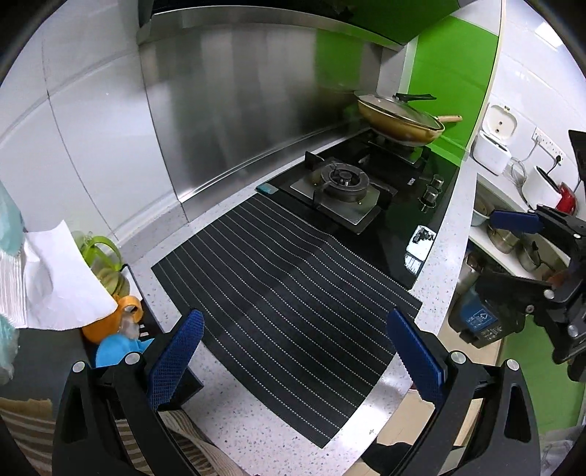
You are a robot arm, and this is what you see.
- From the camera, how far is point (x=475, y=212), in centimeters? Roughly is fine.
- I'd say 90 centimeters.
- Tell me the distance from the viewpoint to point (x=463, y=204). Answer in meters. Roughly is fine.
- About 0.56 meters from the camera.
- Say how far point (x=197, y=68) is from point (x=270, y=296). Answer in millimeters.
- It comes to 428 millimeters.
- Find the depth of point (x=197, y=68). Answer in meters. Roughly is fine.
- The depth is 0.27 meters.
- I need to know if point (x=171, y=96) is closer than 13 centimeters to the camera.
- no
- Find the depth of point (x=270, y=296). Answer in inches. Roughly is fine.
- Around 14 inches.
